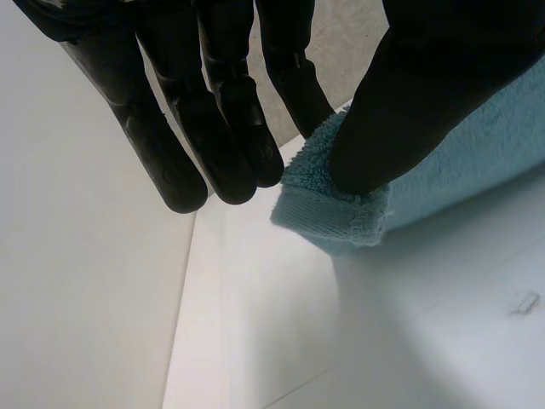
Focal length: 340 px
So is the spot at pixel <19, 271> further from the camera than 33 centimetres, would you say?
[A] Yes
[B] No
B
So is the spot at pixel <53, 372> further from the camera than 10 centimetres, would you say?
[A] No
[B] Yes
B
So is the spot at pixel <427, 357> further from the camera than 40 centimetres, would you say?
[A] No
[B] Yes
A
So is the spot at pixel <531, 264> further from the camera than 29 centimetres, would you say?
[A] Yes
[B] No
B
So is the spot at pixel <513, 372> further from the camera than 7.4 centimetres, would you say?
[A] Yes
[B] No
A
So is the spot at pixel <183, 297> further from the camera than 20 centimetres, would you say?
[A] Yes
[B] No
A
